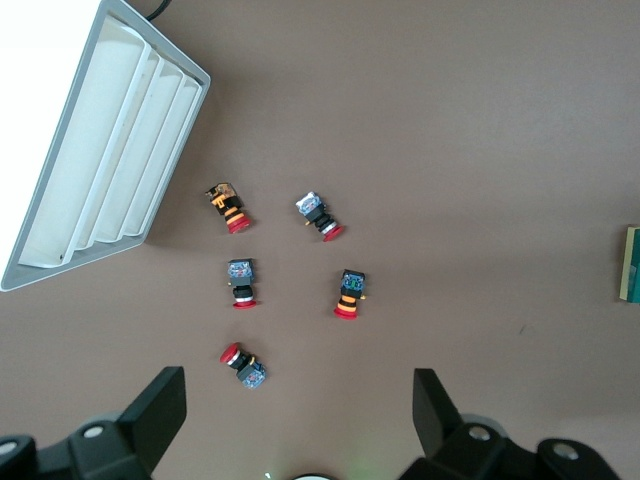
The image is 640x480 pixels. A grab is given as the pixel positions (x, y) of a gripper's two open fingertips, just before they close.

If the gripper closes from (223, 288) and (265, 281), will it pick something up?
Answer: Yes

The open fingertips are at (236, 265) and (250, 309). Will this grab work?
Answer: No

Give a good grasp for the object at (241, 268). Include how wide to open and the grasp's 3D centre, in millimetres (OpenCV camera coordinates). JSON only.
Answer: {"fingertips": [[227, 283], [259, 281]], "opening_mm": 54, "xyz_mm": [-131, 63, 638]}

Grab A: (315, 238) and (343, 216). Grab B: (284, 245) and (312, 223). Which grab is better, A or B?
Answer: A

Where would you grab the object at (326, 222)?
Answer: [[306, 226], [332, 207]]

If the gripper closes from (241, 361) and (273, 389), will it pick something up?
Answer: No

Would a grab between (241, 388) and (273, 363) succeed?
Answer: Yes

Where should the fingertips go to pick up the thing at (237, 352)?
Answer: [[234, 374], [257, 353]]

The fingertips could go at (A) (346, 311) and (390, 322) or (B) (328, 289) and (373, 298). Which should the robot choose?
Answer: B

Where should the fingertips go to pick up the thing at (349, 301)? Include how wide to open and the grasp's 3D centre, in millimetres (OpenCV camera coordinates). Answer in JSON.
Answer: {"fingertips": [[333, 288], [369, 297]], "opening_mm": 61, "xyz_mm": [47, 80, 640]}

